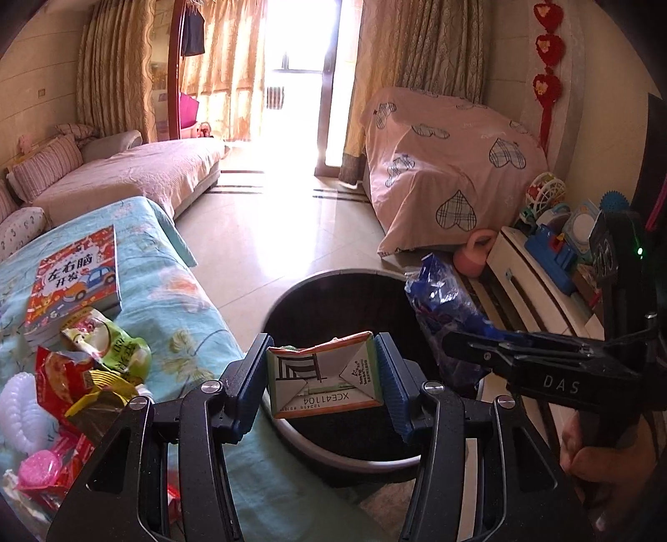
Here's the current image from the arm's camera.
Now determine: the spot at pixel (211,272) or the spot at pixel (311,121), which is farther from the camera? Tell me briefly.
Answer: The spot at pixel (311,121).
I want to know how far the spot at pixel (495,352) is from the camera. Tell me briefly.
Answer: It's about 12.1 cm away.
the camera and the spot at pixel (363,116) less than 200 cm apart? Reply YES or NO.
Answer: YES.
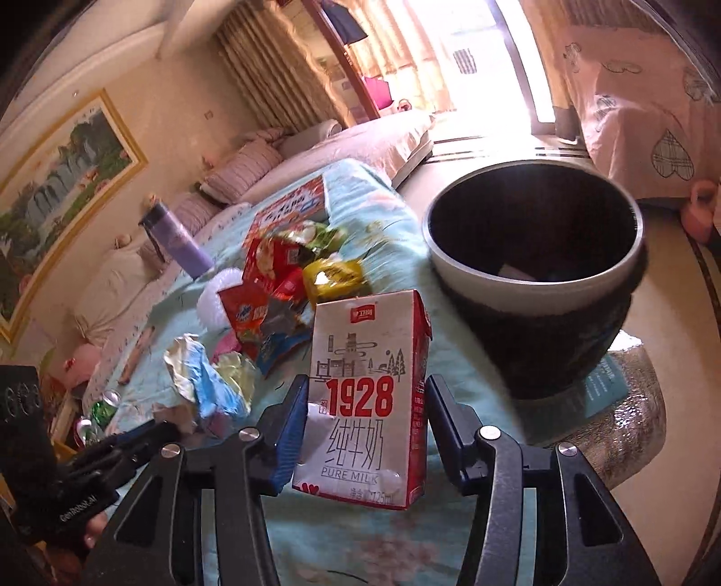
Now determine: the spot at pixel (397,360) or the spot at pixel (468,217), which is farther from the camera? Tell me briefly.
Answer: The spot at pixel (468,217).
I want to know how far the spot at pixel (338,142) is from the camera. Tell me briefly.
Answer: It's about 156.6 cm away.
the camera and the spot at pixel (457,342) less than 20 cm apart? Reply YES or NO.
Answer: YES.
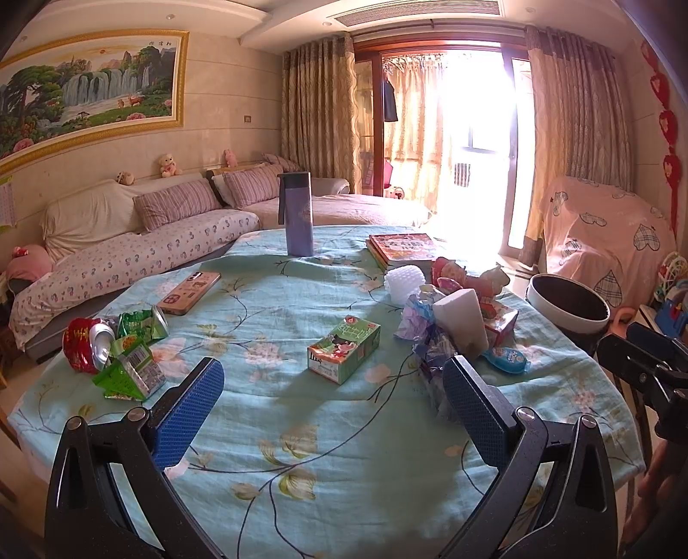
Now determine: the spot at pixel (389,121) or the spot at pixel (176,155), which is farther from the camera? Tell me briefly.
Answer: The spot at pixel (389,121).
I want to know how far the spot at pixel (547,337) is from the camera. Tell me briefly.
Answer: It's about 29.5 cm away.
the camera and the spot at pixel (418,200) less than 600 cm apart? Reply YES or NO.
Answer: YES.
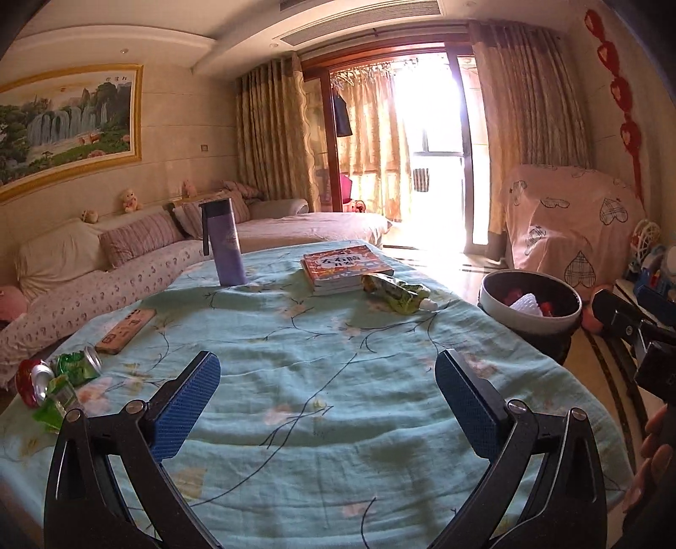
Now determine: the spot at pixel (195,210) or the spot at pixel (506,221), which is farther from the camera? Tell me briefly.
Answer: The spot at pixel (195,210).
I want to know how far the spot at pixel (144,188) is from the camera. Tell me briefly.
Answer: It's about 190.8 cm away.
the camera and the spot at pixel (403,488) less than 23 cm apart? Reply YES or NO.
Answer: YES.
